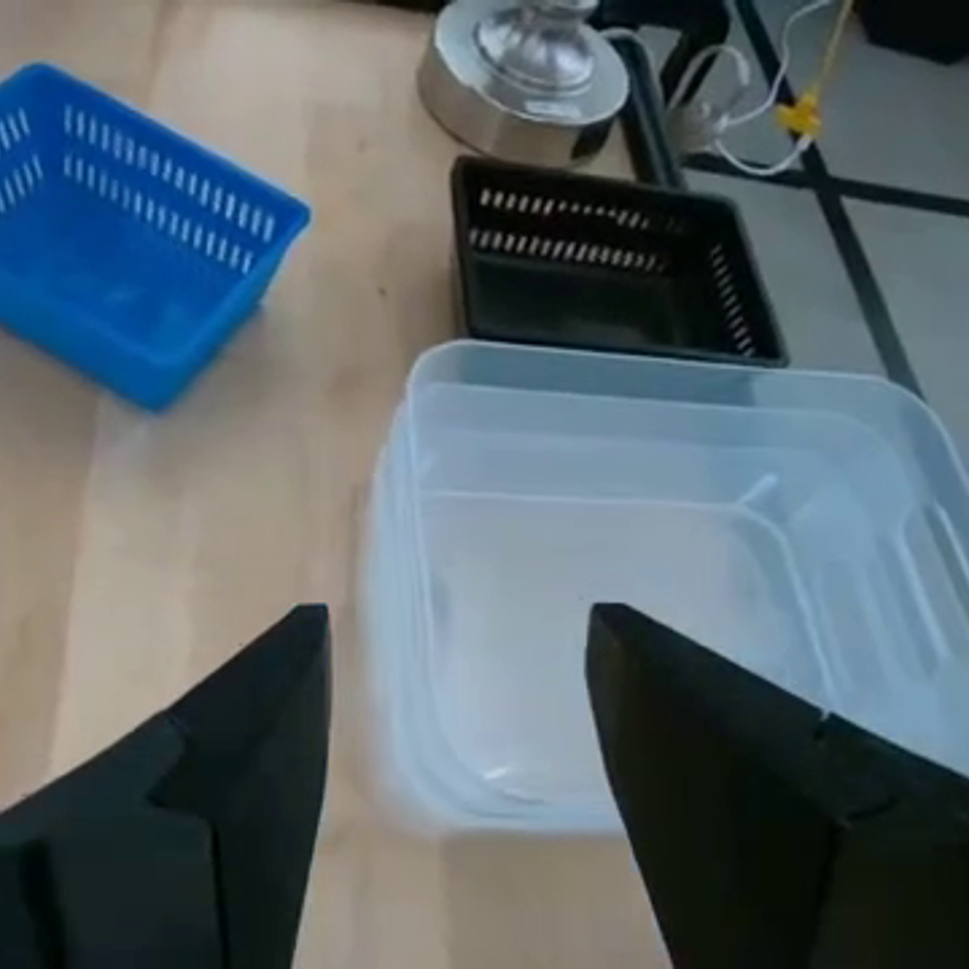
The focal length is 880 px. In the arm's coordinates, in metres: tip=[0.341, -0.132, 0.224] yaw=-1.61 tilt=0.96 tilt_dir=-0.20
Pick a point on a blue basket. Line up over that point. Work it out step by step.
Blue basket: at (92, 230)
Where the gripper would land: (264, 900)
Error right in the picture ~ -0.106 m
Error up in the picture ~ 0.294 m
Picture right, in the arm's axes = (cos(yaw), sin(yaw)) = (cos(-1.61), sin(-1.61)) = (-0.039, -0.999)
Picture up, in the arm's axes = (-sin(yaw), cos(yaw)) = (0.999, -0.039)
Move = error right * picture right + error up * picture up = -0.106 * (-0.039, -0.999) + 0.294 * (0.999, -0.039) = (0.298, 0.094) m
New position = tip + move = (0.341, -0.132) + (0.298, 0.094) = (0.639, -0.038) m
Distance to move = sqrt(0.298**2 + 0.094**2) = 0.312 m
Lined up before the move (within 0.02 m)? 0.312 >= 0.02, so no
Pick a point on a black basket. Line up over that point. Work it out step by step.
Black basket: at (601, 259)
Where the gripper would land: (264, 900)
Error right in the picture ~ 0.158 m
Error up in the picture ~ 0.319 m
Picture right, in the arm's axes = (cos(yaw), sin(yaw)) = (cos(-1.61), sin(-1.61)) = (-0.039, -0.999)
Picture up, in the arm's axes = (-sin(yaw), cos(yaw)) = (0.999, -0.039)
Move = error right * picture right + error up * picture up = 0.158 * (-0.039, -0.999) + 0.319 * (0.999, -0.039) = (0.313, -0.170) m
New position = tip + move = (0.341, -0.132) + (0.313, -0.170) = (0.654, -0.302) m
Distance to move = sqrt(0.313**2 + (-0.170)**2) = 0.356 m
Lined up before the move (within 0.02 m)? 0.356 >= 0.02, so no
